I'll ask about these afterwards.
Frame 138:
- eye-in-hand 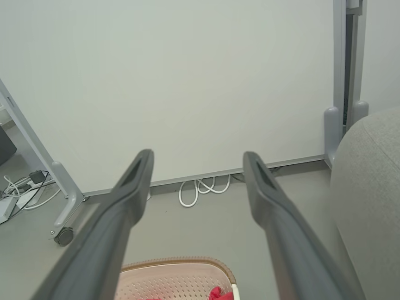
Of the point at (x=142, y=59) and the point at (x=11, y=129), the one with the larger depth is the point at (x=11, y=129).
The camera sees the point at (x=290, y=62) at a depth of 58.1 centimeters.
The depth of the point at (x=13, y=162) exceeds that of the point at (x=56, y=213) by 71.4 centimeters.
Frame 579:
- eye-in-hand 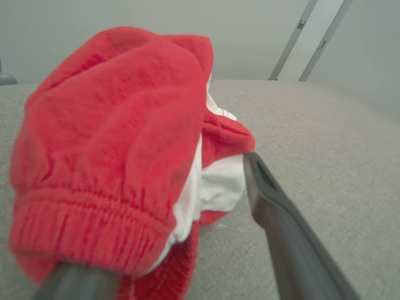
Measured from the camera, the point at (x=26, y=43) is 43.4 centimeters away.
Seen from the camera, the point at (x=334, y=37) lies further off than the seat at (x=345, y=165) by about 52.4 centimeters.
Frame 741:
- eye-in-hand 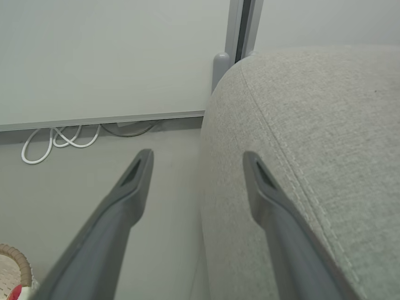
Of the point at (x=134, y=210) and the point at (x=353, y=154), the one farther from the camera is the point at (x=353, y=154).
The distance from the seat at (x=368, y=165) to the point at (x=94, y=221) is 14.0 centimeters.
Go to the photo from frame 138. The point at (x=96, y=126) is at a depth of 73.6 centimeters.
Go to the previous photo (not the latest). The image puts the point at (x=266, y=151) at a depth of 26.0 centimeters.
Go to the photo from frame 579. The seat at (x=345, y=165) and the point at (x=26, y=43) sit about 60.2 centimeters from each other.
